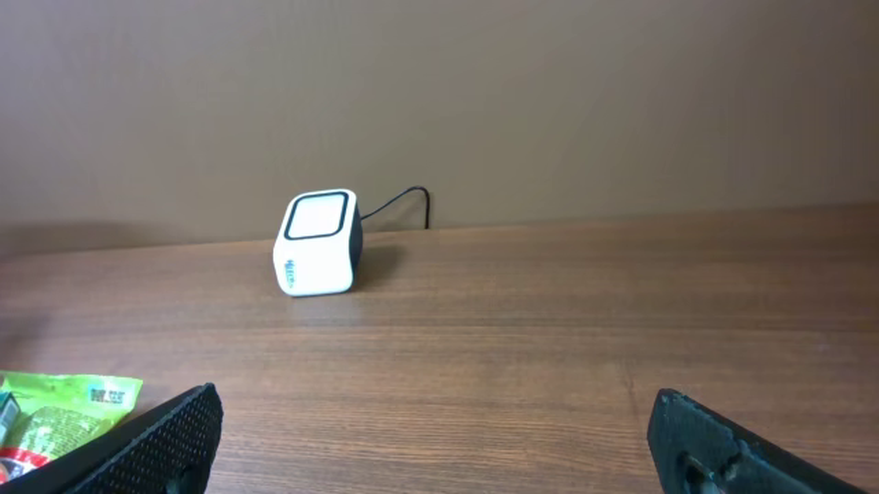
How far are you from the white barcode scanner @ (319,244)? Measure from the fingertips. -> 0.423 m.
How much further along its pointing direction must the tool tip go to reach the level of the green snack bag @ (74,405)? -> 0.202 m.
Is the green snack bag @ (74,405) to the gripper's left or to its right? -> Left.
